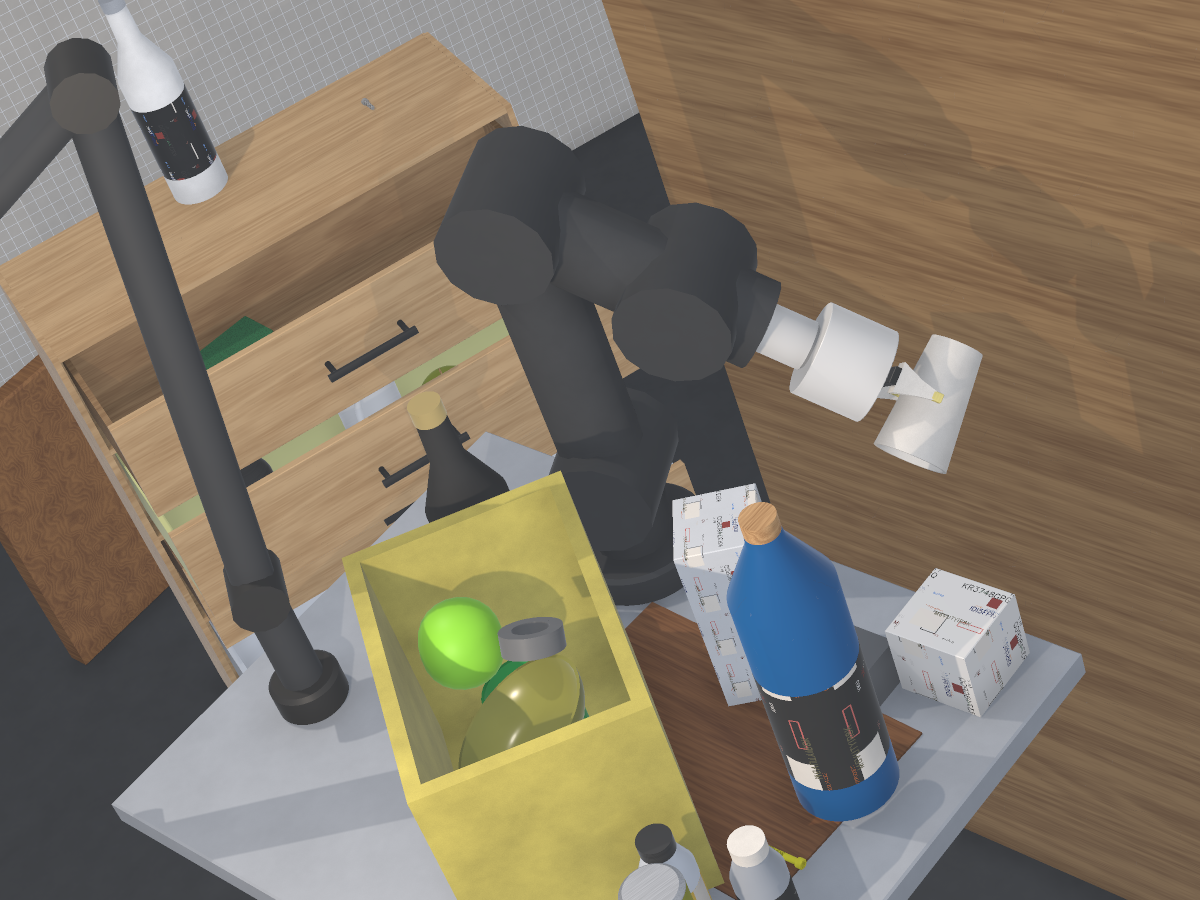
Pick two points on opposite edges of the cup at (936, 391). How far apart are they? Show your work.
Real size ≈ 11.0 cm
Edges: (909, 461), (956, 341)
Apparent size = sqrt((956 - 909)^2 + (461 - 341)^2) = 129 px
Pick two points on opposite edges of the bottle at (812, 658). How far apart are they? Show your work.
Real size ≈ 8.7 cm
Edges: (754, 678), (859, 643)
Apparent size = sqrt((859 - 754)^2 + (678 - 643)^2) = 111 px
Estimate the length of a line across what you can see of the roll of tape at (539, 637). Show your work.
Real size ≈ 5.3 cm
Edges: (500, 645), (564, 633)
Apparent size = sqrt((564 - 500)^2 + (645 - 633)^2) = 65 px
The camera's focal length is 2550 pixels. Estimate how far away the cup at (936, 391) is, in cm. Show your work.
Depth = focal length * real size / apparent size = 2550 * 11.0 / 129 = 217.4 cm
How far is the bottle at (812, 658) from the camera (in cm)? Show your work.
Depth = focal length * real size / apparent size = 2550 * 8.7 / 111 = 199.9 cm
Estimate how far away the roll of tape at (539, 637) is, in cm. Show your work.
Depth = focal length * real size / apparent size = 2550 * 5.3 / 65 = 207.9 cm
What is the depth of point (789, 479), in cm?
295.2
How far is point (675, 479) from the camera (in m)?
3.441
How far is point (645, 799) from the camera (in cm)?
199.0
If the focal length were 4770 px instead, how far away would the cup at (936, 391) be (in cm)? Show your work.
Depth = focal length * real size / apparent size = 4770 * 11.0 / 129 = 406.7 cm
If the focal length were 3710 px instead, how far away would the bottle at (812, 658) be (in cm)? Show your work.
Depth = focal length * real size / apparent size = 3710 * 8.7 / 111 = 290.8 cm
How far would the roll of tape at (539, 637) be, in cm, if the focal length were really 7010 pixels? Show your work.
Depth = focal length * real size / apparent size = 7010 * 5.3 / 65 = 571.6 cm
